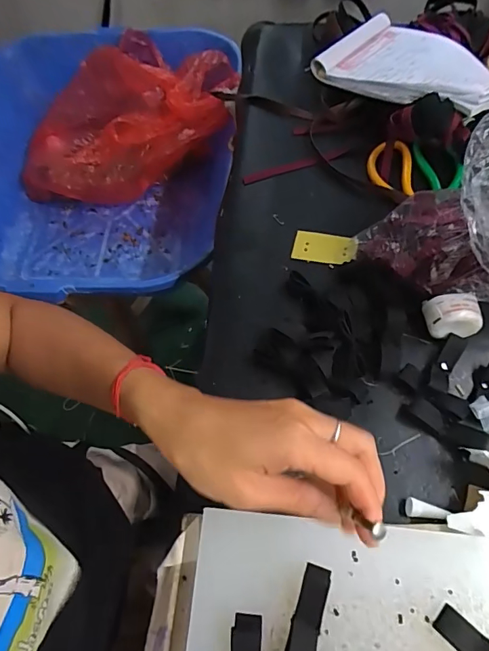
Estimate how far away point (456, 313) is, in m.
0.386
